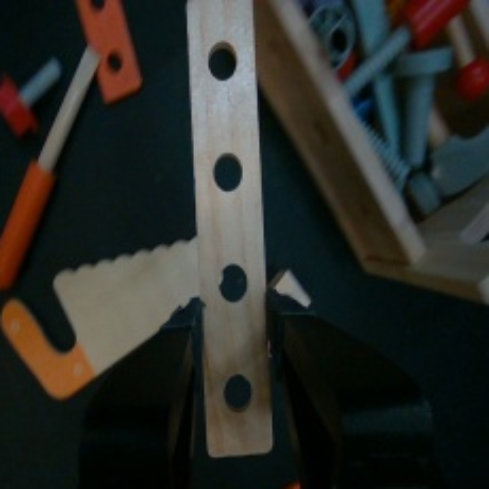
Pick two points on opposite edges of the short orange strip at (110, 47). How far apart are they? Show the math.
True size ≈ 2.9 cm
Opposite edges: (93, 52), (130, 42)
Apparent size = sqrt((130 - 93)^2 + (52 - 42)^2) = 38 px
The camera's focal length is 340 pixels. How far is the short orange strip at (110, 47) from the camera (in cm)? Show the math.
Distance = focal length * true size / apparent size = 340 * 2.9 / 38 = 25.9 cm
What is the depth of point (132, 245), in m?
0.27
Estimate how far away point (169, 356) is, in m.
0.10
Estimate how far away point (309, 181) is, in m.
0.29
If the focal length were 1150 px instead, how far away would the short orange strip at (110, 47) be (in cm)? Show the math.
Distance = focal length * true size / apparent size = 1150 * 2.9 / 38 = 87.8 cm
